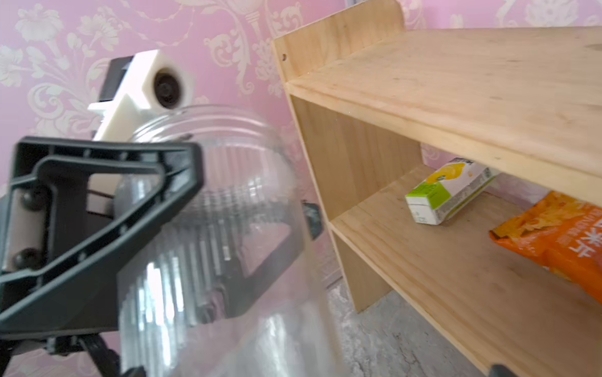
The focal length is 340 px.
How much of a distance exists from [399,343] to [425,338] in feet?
0.15

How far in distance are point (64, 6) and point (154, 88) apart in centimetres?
38.7

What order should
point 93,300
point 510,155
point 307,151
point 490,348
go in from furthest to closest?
point 307,151
point 490,348
point 510,155
point 93,300

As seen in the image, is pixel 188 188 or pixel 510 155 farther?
pixel 510 155

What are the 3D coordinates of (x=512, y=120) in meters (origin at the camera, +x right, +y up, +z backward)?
(0.128, 0.038, -0.203)

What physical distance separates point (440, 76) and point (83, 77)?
1.554 ft

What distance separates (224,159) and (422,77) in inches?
9.64

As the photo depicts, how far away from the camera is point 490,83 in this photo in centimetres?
25.6

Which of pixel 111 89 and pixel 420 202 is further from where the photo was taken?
pixel 420 202

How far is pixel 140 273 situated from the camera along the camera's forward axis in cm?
11.9

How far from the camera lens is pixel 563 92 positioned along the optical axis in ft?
0.70

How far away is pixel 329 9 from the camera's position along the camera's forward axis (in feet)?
2.06

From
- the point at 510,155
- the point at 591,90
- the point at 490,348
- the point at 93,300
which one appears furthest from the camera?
the point at 490,348

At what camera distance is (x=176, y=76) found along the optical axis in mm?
209

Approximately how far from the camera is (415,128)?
247 mm

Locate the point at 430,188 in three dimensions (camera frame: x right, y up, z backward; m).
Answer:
(0.173, 0.000, -0.448)

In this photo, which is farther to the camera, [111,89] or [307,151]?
[307,151]

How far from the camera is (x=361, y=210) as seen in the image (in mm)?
549

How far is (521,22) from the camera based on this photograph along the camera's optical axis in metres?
0.42

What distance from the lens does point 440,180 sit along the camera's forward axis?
45.9 centimetres

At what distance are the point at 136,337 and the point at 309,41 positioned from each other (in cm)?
40.4

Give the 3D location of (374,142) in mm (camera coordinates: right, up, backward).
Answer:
(118, 67, -539)

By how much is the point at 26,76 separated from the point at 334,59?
1.349ft
